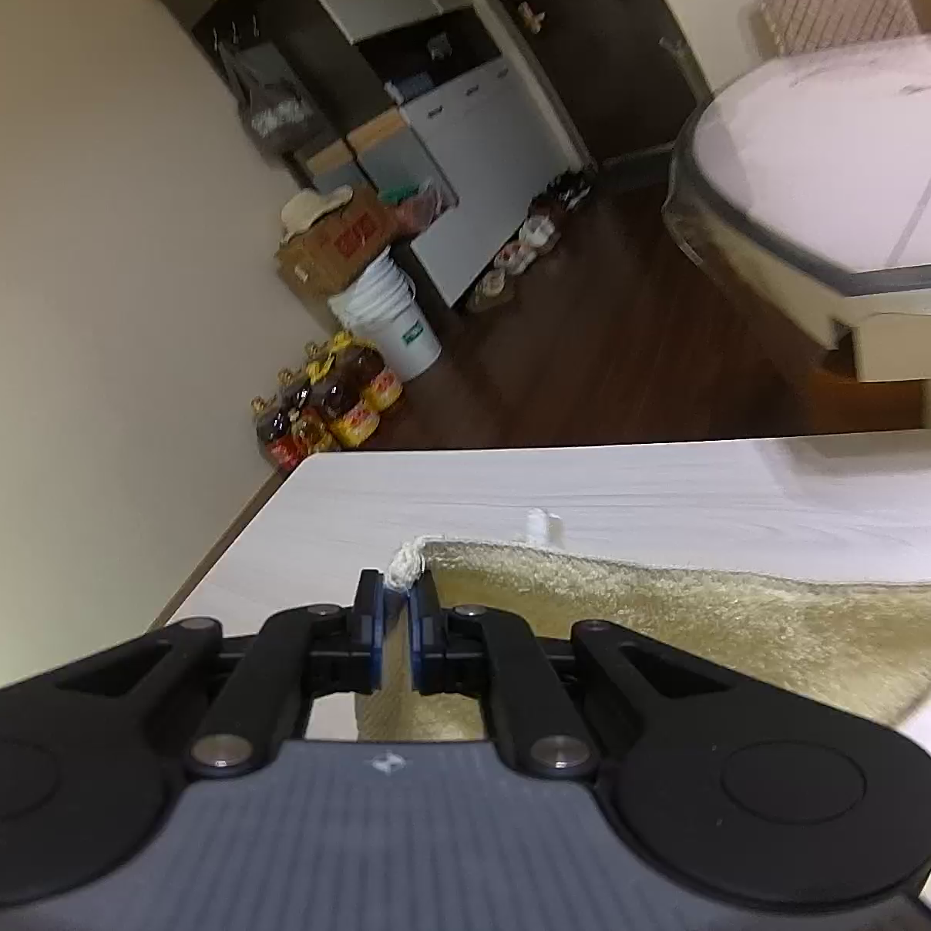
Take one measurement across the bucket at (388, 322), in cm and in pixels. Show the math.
Real span ≈ 43.8 cm
Opposite edges: (356, 279), (431, 365)
Span in pixels = √((431 - 356)² + (365 - 279)²) = 114 px
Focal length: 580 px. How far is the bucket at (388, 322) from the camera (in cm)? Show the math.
Depth = focal length · real span / span in pixels = 580 · 43.8 / 114 = 222.8 cm
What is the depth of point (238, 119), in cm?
194.8
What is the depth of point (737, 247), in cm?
31.3
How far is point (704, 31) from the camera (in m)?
1.085
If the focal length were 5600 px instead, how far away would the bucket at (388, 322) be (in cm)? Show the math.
Depth = focal length · real span / span in pixels = 5600 · 43.8 / 114 = 2151.6 cm
